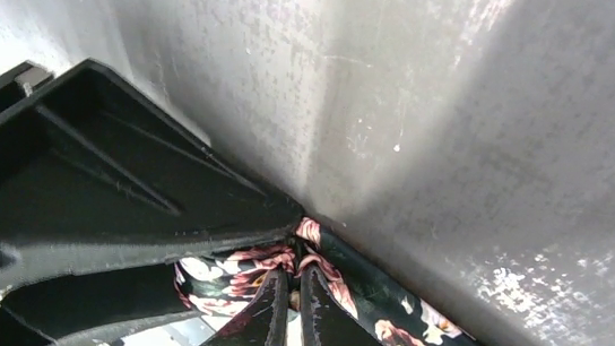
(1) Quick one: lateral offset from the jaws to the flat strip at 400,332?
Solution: About 3.1 cm to the right.
